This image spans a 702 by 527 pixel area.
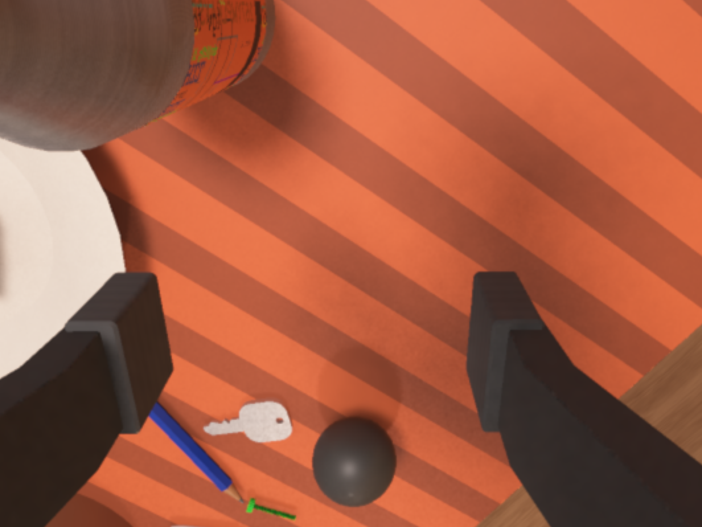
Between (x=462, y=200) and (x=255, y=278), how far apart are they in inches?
3.79

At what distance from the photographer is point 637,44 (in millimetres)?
191

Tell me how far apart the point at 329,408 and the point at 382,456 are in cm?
3.9

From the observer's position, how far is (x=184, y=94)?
0.133m

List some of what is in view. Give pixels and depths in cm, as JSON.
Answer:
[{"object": "ball", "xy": [353, 461], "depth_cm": 23.9}, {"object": "key", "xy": [257, 421], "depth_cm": 27.4}, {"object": "bolt", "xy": [269, 510], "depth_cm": 29.8}, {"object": "bottle", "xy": [101, 32], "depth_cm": 9.6}, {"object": "pencil", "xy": [193, 450], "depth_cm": 28.1}]

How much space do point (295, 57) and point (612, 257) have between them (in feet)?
0.502

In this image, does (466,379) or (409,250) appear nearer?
(409,250)

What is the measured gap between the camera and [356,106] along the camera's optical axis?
0.684 ft

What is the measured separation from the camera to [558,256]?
0.228m

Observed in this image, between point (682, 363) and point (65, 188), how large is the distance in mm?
524

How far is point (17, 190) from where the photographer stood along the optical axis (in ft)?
0.756

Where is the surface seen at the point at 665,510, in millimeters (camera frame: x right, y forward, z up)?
(30, 51, -23)

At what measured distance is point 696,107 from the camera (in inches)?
7.79

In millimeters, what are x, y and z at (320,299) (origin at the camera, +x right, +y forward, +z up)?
(-13, 246, -16)

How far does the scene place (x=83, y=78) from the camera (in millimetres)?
98

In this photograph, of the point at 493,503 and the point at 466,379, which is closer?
the point at 466,379

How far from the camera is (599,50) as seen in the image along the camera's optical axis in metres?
0.193
